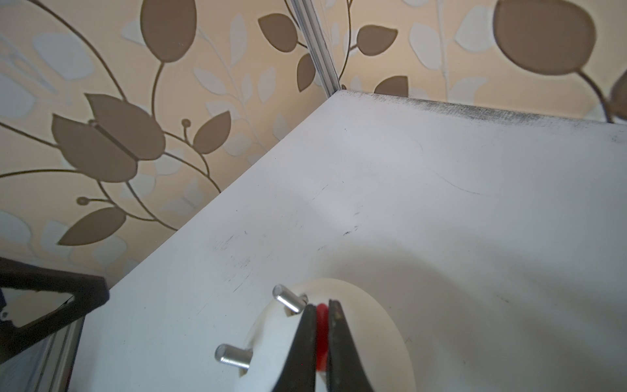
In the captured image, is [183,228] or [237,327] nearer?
[237,327]

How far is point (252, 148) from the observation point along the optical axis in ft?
1.90

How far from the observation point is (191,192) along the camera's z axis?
0.53 meters

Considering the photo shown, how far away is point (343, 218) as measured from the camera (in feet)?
1.02

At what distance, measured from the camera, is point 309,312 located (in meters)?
0.09

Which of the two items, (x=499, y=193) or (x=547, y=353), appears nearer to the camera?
(x=547, y=353)

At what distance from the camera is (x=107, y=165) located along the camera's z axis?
0.42 meters

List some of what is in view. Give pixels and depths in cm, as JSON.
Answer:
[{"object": "red screw protection sleeve", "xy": [321, 330], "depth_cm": 7.7}]

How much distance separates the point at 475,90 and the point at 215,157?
1.763 ft

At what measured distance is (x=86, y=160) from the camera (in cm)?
40.6

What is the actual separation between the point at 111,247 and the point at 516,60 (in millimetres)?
789

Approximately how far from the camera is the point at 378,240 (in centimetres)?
26.7

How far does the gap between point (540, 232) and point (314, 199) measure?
26.3cm

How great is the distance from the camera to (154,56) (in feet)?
1.33

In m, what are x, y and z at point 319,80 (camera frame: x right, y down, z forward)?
(0.003, -0.291, 0.618)

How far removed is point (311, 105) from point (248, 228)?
397mm

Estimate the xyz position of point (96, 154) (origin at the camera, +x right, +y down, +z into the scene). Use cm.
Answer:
(-41.6, -6.6, 41.1)

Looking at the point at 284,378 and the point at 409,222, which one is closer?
the point at 284,378
